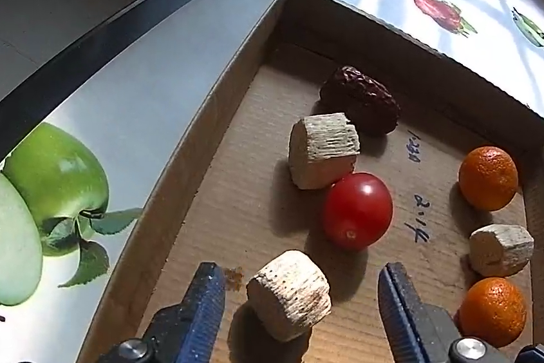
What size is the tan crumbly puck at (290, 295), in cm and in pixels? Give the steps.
True size ≈ 2.6 cm
Endpoints: (267, 263), (312, 325)
Size in the image = √((312 - 267)² + (325 - 263)²) = 77 px
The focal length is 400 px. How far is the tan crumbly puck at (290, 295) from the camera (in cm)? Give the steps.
Depth = focal length · true size / size in the image = 400 · 2.6 / 77 = 13.5 cm
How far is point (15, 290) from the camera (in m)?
0.110
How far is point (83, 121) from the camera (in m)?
0.145
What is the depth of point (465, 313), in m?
0.157
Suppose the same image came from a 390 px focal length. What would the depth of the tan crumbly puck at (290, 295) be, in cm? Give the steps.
Depth = focal length · true size / size in the image = 390 · 2.6 / 77 = 13.2 cm
